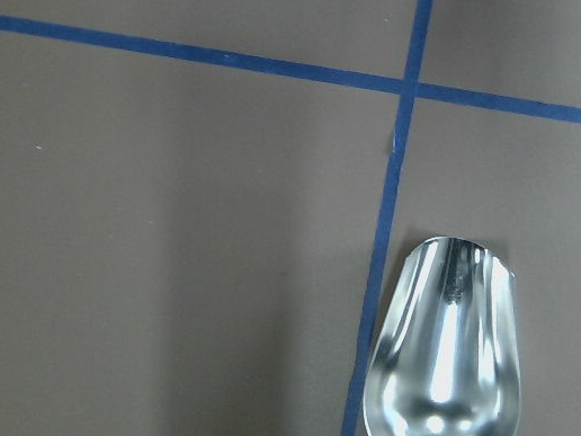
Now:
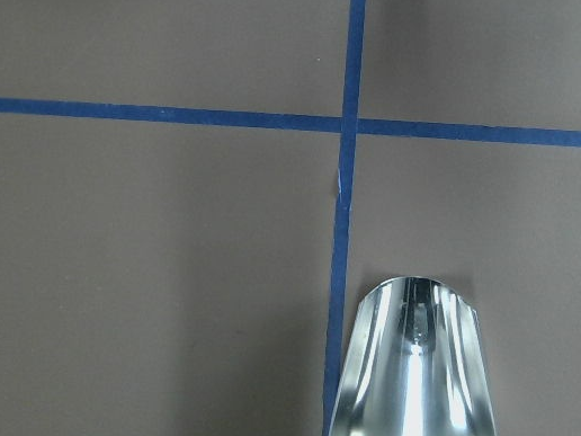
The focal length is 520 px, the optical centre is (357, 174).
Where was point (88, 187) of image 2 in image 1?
[147, 123]
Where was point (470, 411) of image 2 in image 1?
[498, 365]
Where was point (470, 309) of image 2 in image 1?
[507, 273]
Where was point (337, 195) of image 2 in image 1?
[390, 154]
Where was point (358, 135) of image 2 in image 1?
[417, 99]
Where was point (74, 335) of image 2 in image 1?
[124, 264]
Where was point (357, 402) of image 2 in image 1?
[394, 348]
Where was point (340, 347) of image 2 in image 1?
[379, 297]
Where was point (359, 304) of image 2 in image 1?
[405, 258]
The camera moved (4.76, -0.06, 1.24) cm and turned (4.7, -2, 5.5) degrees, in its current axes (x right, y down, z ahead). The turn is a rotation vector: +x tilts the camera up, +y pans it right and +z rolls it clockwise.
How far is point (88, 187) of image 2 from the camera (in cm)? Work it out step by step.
In image 1: (147, 123)
Lens distortion: small
Corrected for the turn = (147, 123) rotated by (-4.7, 2, -5.5) degrees = (167, 185)
Disparity in x = 167 - 88 = 79 px
Pixels from centre = 167 - 357 = -190 px
Depth = (focal length * move right - pixels from centre * move ahead) / disparity = (520 * 4.76 - (-190) * 1.24) / 79 = (2475.2 - (-235.6)) / 79 = 2710.8 / 79 = 34.3 cm
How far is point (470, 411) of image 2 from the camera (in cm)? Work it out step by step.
In image 1: (498, 365)
Lens distortion: small
Corrected for the turn = (498, 365) rotated by (-4.7, 2, -5.5) degrees = (543, 401)
Disparity in x = 543 - 470 = 73 px
Pixels from centre = 543 - 357 = 186 px
Depth = (focal length * move right - pixels from centre * move ahead) / disparity = (520 * 4.76 - 186 * 1.24) / 73 = (2475.2 - 230.64) / 73 = 2244.56 / 73 = 30.7 cm
